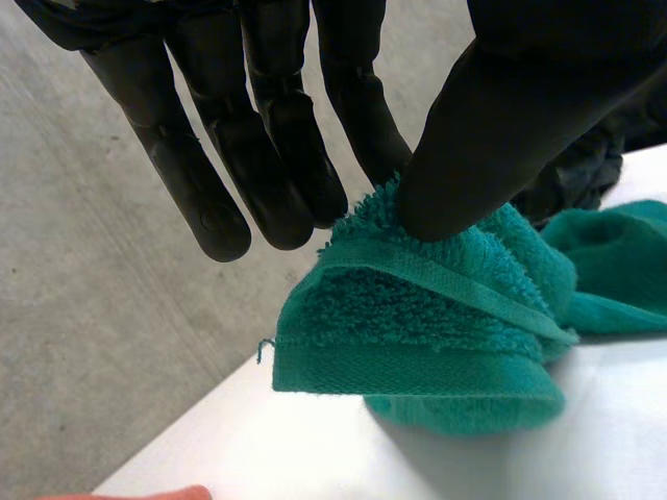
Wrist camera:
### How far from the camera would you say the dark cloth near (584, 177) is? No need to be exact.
About 52 cm.

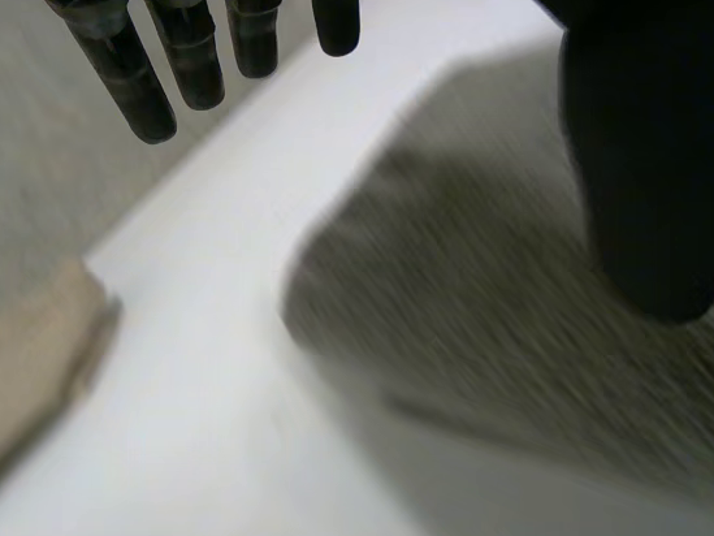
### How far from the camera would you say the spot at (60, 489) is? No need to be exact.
About 30 cm.

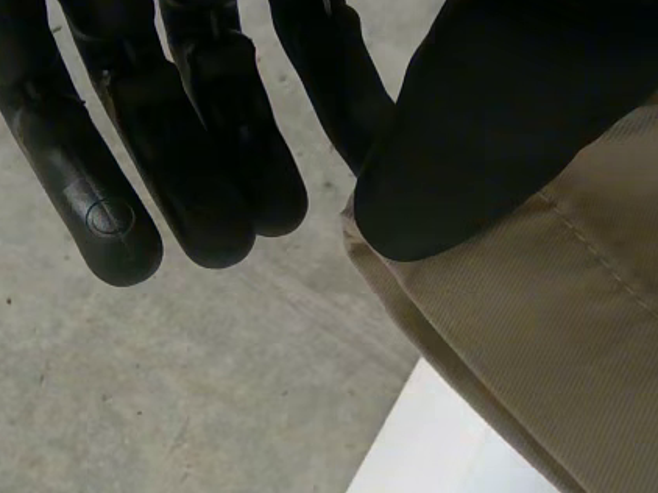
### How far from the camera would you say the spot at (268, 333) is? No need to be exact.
About 52 cm.

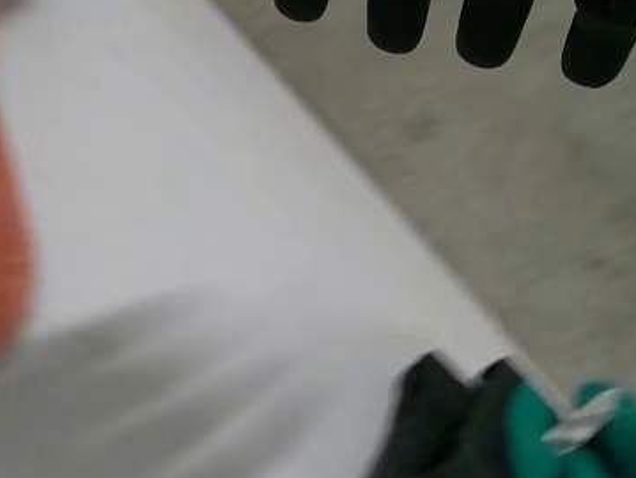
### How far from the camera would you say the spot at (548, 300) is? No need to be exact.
About 66 cm.

